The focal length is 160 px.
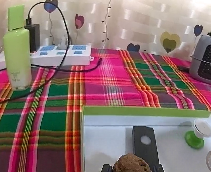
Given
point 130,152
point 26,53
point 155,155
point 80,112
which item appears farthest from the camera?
point 26,53

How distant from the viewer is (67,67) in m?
0.361

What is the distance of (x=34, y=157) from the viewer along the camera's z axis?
0.168 meters

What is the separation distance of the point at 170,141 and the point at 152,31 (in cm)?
40.4

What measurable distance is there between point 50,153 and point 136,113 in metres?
0.122

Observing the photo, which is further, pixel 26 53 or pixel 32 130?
pixel 26 53

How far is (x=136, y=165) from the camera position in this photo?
0.097 metres

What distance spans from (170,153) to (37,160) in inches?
6.70

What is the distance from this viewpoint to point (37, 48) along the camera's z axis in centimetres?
37.7

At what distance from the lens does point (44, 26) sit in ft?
1.537

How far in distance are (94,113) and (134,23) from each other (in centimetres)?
37.4

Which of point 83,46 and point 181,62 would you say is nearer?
point 83,46

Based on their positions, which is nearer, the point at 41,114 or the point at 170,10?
the point at 41,114

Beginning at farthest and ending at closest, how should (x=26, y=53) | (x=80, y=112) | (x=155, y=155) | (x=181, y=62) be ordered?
1. (x=181, y=62)
2. (x=26, y=53)
3. (x=80, y=112)
4. (x=155, y=155)

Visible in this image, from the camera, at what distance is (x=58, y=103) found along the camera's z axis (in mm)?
251

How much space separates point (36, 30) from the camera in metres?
0.344

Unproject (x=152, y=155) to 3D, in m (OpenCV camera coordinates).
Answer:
(0.051, 0.074, 0.157)

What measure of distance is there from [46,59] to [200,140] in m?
0.344

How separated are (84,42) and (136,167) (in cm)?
45.1

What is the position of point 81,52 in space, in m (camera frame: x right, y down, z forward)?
(-0.057, -0.078, 0.368)

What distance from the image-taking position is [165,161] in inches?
6.89

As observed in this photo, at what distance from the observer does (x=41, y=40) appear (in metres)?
0.487

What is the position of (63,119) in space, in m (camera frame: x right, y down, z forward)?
(-0.061, 0.045, 0.224)
